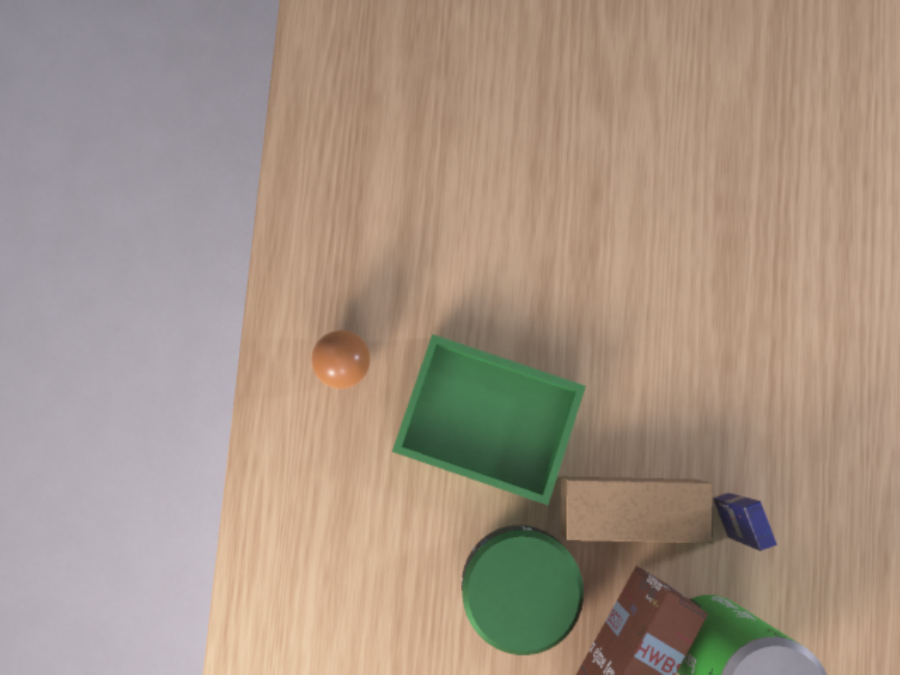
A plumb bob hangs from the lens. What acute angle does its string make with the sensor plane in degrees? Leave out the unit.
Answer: 84
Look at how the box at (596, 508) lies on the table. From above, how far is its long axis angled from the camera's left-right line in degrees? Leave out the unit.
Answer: 1
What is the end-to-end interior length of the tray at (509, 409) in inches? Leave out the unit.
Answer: 4.2
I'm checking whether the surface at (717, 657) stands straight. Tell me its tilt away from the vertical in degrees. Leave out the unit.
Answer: 0
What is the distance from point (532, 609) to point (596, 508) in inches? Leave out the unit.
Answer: 3.3
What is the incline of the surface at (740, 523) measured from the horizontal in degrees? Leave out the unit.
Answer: 90
